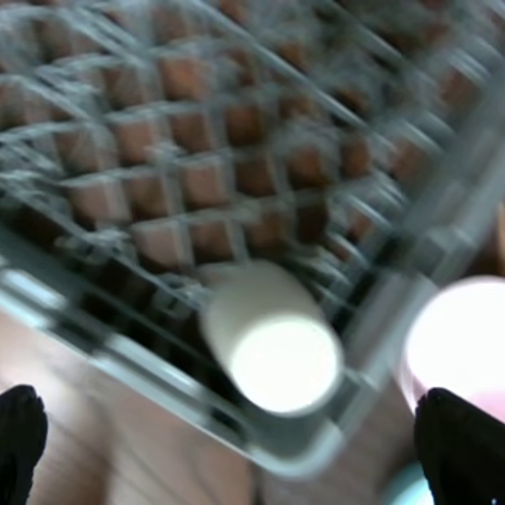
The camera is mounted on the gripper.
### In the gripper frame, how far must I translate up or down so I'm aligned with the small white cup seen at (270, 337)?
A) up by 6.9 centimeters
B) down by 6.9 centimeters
B

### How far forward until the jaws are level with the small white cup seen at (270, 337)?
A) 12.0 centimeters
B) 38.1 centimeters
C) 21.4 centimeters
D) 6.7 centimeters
A

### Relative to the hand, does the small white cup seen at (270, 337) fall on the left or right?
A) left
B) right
B

